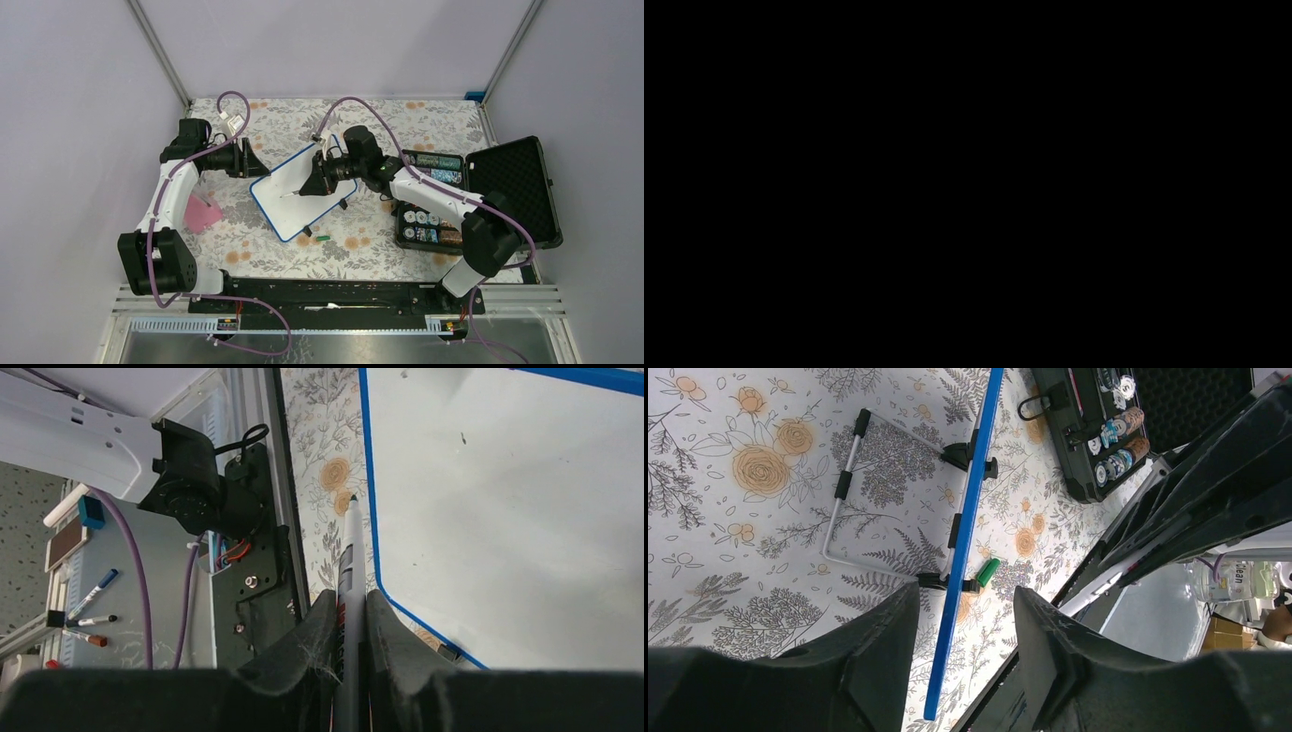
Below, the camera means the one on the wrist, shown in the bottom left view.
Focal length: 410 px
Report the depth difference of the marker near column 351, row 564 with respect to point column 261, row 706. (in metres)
About 0.105 metres.
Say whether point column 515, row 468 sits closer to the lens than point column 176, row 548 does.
Yes.
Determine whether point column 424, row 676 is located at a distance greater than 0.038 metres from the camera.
Yes.
